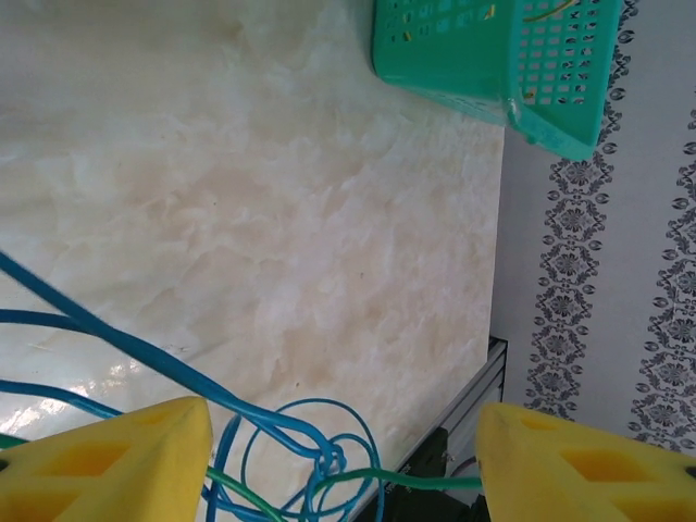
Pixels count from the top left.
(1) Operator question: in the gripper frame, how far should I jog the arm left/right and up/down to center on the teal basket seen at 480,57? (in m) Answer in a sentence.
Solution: In the end effector's frame, pointing the fingers straight at the teal basket seen at 480,57 calls for a shift of 0.067 m right and 0.072 m up.
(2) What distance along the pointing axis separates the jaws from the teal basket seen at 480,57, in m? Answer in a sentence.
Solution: The along-axis distance from the fingertips to the teal basket seen at 480,57 works out to 0.167 m.
